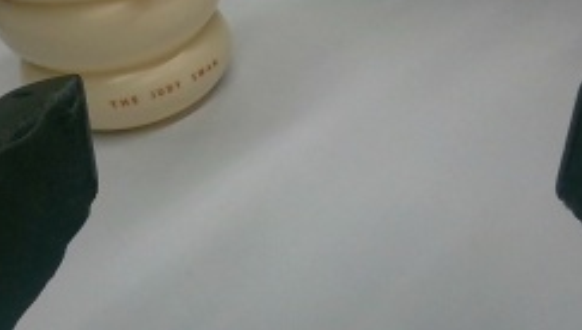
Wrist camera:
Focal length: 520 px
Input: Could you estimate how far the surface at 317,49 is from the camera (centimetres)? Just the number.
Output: 28.4
